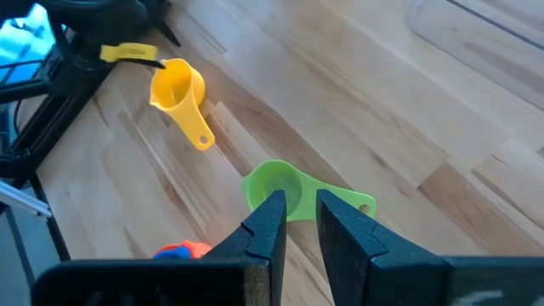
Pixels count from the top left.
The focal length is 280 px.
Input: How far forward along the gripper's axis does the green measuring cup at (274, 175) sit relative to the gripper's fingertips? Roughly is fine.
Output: Estimated 18 cm.
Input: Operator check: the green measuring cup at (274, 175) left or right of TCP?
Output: Looks like left.
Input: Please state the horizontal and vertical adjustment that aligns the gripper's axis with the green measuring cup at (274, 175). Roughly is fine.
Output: Move 1 cm to the left and 8 cm down.
